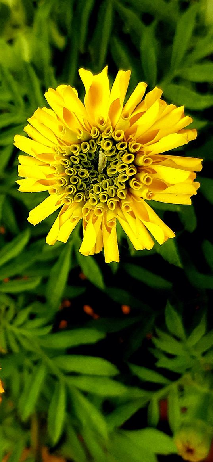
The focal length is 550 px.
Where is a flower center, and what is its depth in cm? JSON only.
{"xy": [100, 169], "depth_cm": 14.3}
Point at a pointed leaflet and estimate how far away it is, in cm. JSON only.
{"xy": [58, 278], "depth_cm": 20.5}
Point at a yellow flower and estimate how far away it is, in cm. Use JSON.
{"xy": [107, 162], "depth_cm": 14.3}
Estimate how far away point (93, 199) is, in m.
0.143
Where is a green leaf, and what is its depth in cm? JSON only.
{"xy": [183, 36], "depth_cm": 17.7}
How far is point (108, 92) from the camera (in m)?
0.133
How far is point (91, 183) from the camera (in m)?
0.145
